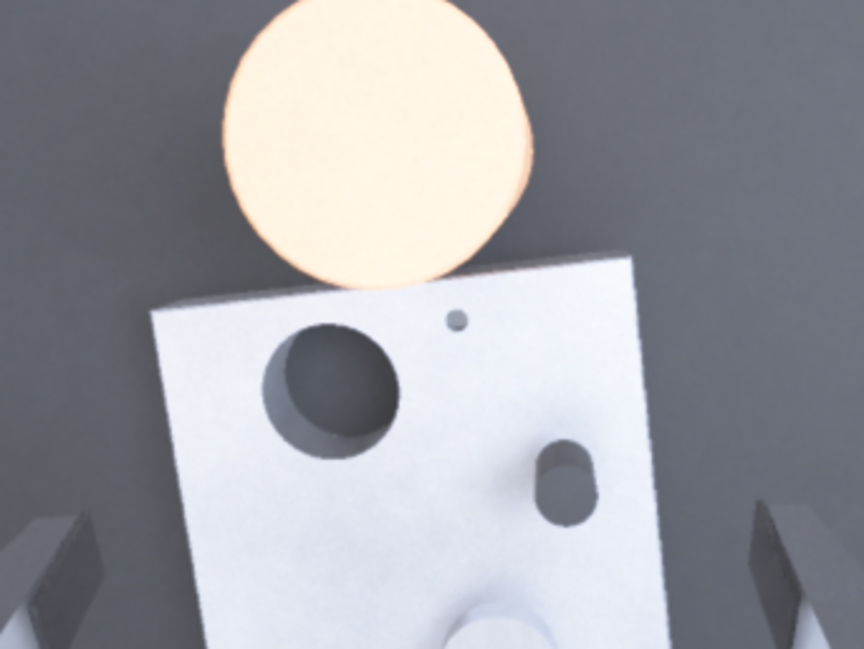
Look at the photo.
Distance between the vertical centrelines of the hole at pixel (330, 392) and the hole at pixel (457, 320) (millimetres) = 28 mm
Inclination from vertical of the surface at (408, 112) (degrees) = 90 degrees
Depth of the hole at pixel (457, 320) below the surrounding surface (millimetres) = 6 mm
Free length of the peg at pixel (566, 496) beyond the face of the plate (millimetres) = 17 mm
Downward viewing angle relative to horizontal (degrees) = 79 degrees
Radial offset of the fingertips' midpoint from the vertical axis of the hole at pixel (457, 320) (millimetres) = 17 mm
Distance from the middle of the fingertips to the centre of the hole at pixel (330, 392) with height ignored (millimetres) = 26 mm
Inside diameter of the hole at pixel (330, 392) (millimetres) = 26 mm
